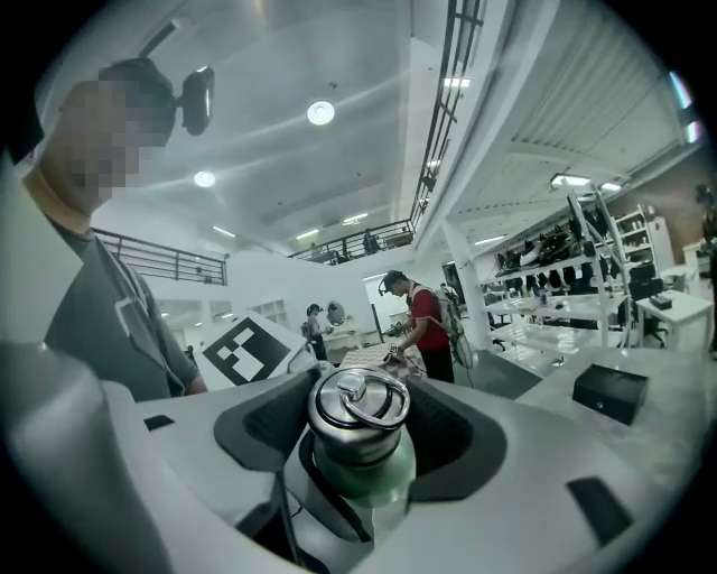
Operator: quick q: pixel x=402, y=235 farther from cam than pixel x=469, y=302?
Robot: Yep.
Operator: Could you check which is nearer to the camera, pixel x=473, y=156 or pixel x=505, y=309?
Robot: pixel x=473, y=156
Operator: Guess how far pixel x=468, y=271 is from the lens. (Unit: m) Leave out the unit.
Robot: 2.49
Operator: How far away from the viewer does pixel x=364, y=327 sit (m)? Leave out the unit.
Robot: 3.67
Operator: Roughly how far is pixel x=364, y=327 from pixel x=388, y=154 in the actual scene (m)? Leave out the unit.
Robot: 4.85
